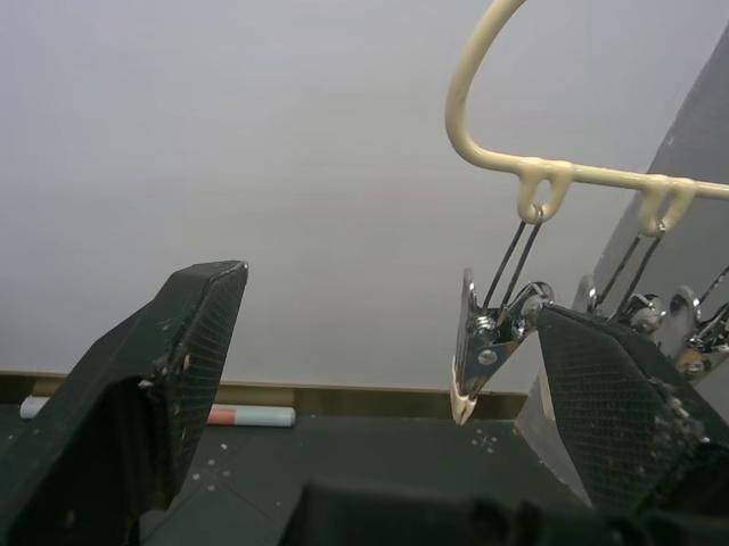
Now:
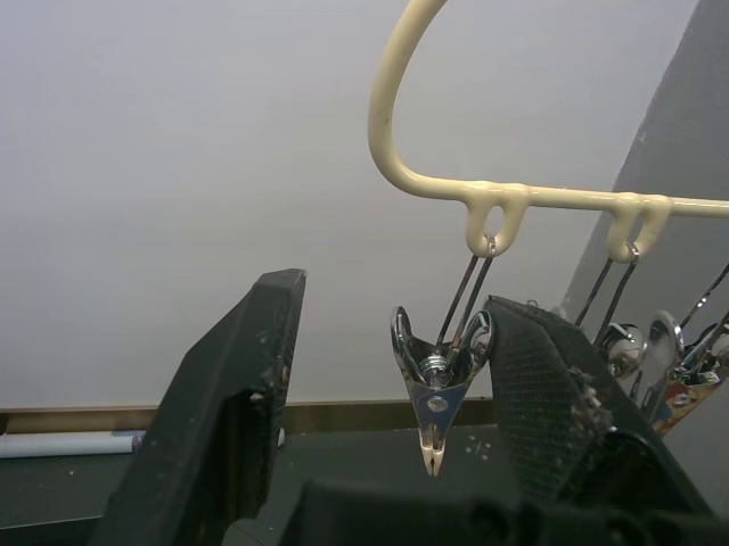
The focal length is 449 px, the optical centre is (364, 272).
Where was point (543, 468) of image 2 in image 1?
on the gripper
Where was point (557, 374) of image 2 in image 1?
on the gripper
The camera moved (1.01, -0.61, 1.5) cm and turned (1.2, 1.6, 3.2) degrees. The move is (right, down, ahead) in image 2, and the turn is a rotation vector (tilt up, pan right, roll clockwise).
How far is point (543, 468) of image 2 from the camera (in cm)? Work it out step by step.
Match in image 1: it moves with the camera, so can't triangulate
Estimated depth ≈ 7.3 cm
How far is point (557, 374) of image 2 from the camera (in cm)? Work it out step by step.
Match in image 1: it moves with the camera, so can't triangulate
Estimated depth ≈ 7.3 cm
